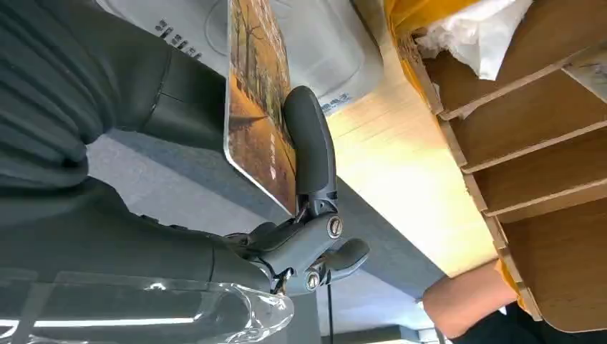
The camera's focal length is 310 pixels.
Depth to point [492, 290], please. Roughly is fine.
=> The distance from the camera to point [492, 290] is 51 cm.
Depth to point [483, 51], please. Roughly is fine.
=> The distance from the camera to point [483, 51] is 10 cm.
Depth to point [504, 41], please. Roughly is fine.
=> The distance from the camera to point [504, 41] is 10 cm.
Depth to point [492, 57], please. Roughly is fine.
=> The distance from the camera to point [492, 57] is 10 cm.
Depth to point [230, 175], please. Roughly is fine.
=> The distance from the camera to point [230, 175] is 168 cm.
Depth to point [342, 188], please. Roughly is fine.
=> The distance from the camera to point [342, 188] is 186 cm.
